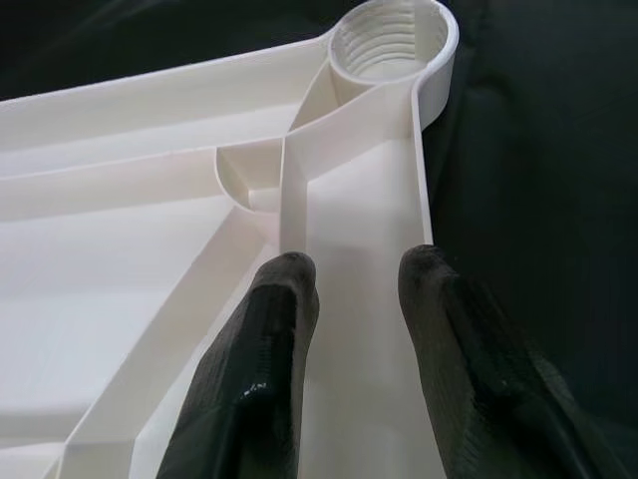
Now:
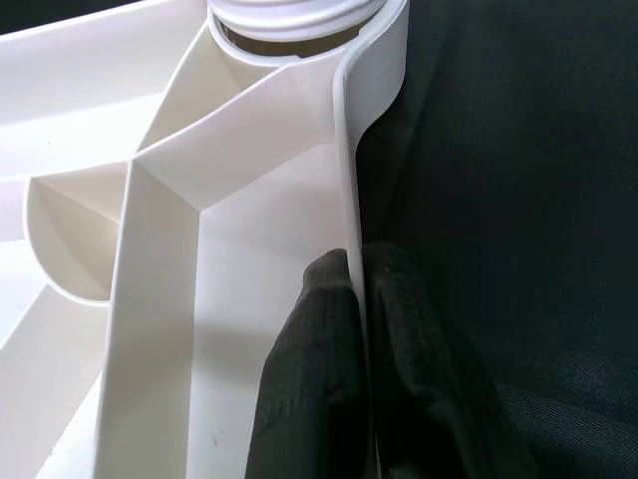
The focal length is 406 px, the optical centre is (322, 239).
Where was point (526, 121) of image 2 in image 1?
[535, 125]
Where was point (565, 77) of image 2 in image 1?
[563, 95]
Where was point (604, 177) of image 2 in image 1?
[588, 161]
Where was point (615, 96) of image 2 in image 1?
[597, 108]
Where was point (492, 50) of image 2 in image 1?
[511, 77]
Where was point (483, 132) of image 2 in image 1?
[504, 132]
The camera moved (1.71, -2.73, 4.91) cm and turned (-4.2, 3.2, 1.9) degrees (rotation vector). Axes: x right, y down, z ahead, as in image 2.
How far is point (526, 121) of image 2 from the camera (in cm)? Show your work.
Same point in image 1: (535, 125)
Lens distortion: small
With the camera's turn undone = (535, 125) rotated by (4.2, -3.2, -1.9) degrees = (507, 89)
Disparity in y = 89 - 121 = -32 px
Pixels from centre = 89 - 239 = -150 px
Depth = (focal length * move down - pixels from centre * move ahead) / disparity = (406 * (-2.73) - (-150) * 4.91) / (-32) = (-1108.38 - (-736.5)) / (-32) = -371.88 / (-32) = 11.6 cm
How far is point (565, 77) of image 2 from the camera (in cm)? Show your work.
Same point in image 1: (563, 95)
Lens distortion: small
With the camera's turn undone = (563, 95) rotated by (4.2, -3.2, -1.9) degrees = (534, 58)
Disparity in x = 534 - 565 = -31 px
Pixels from centre = 534 - 322 = 212 px
Depth = (focal length * move right - pixels from centre * move ahead) / disparity = (406 * 1.71 - 212 * 4.91) / (-31) = (694.26 - 1040.92) / (-31) = -346.66 / (-31) = 11.2 cm
